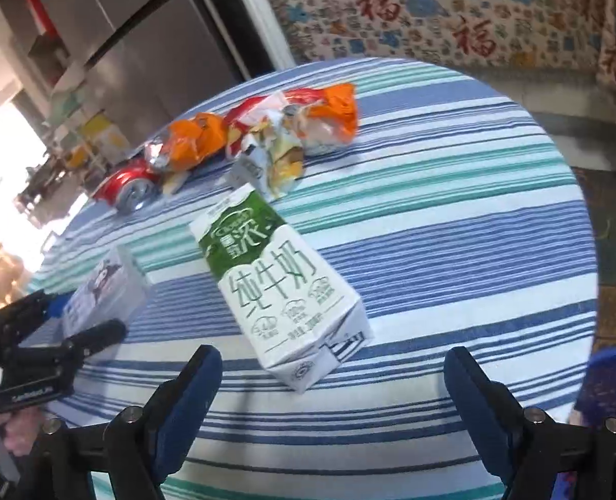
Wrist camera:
the surface at (435, 495) range from camera (centimetres): 9
the surface at (265, 474) camera distance (centimetres): 12
sensor-to-surface at (403, 387) distance (centimetres): 12
the surface at (411, 254)-the surface at (176, 320) closer to camera: surface at (411, 254)
3D distance between the surface at (265, 474) and the surface at (195, 323) (centimetres): 10
